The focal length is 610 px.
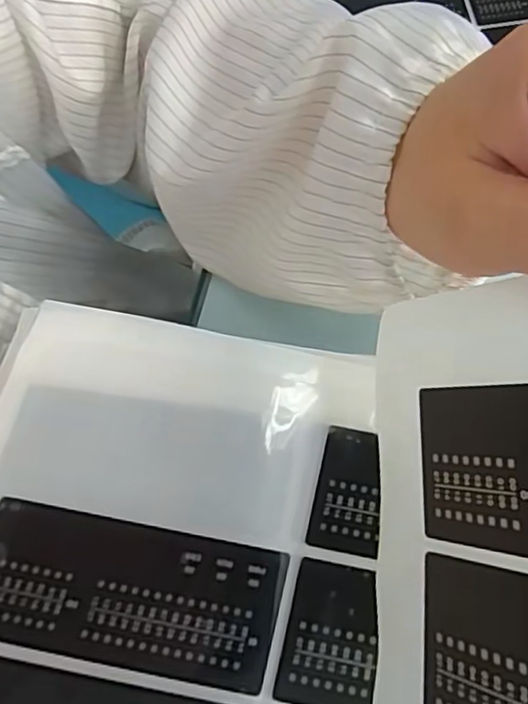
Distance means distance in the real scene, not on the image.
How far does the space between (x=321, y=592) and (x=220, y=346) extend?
0.273 ft

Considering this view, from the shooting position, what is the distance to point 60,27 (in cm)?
25.4

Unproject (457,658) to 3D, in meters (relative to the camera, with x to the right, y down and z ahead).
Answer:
(0.046, 0.067, 0.154)

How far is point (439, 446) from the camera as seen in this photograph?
0.161 m

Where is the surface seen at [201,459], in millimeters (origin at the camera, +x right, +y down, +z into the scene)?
(-17, 31, 224)

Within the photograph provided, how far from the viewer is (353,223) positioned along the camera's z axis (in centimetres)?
17.4

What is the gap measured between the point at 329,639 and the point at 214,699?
0.035m

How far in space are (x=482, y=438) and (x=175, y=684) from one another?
0.120m

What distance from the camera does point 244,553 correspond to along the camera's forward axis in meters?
0.216

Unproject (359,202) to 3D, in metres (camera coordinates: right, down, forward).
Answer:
(0.027, -0.043, 0.168)

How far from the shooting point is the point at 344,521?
0.213 meters

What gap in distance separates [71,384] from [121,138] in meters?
0.134

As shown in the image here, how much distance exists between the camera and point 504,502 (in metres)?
0.143

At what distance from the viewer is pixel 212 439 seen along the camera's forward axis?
224 mm

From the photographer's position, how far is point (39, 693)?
0.719 ft

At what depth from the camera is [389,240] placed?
0.169 meters

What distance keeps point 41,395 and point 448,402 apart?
0.472 feet

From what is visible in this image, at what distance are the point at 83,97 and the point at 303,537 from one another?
7.77 inches
